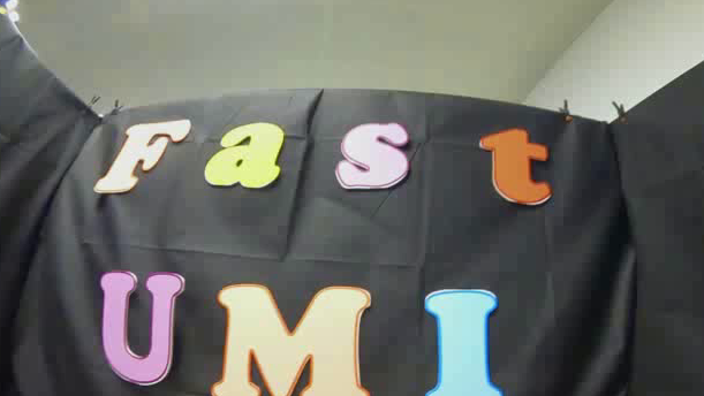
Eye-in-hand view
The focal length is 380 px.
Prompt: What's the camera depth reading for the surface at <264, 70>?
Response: 2610 mm

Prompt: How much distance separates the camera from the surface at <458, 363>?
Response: 700 mm

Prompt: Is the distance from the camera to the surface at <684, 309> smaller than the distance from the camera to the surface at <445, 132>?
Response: yes

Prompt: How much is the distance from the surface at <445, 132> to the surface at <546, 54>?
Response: 1759 mm

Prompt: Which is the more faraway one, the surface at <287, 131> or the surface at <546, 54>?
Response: the surface at <546, 54>

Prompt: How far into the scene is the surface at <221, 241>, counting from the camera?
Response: 902 mm

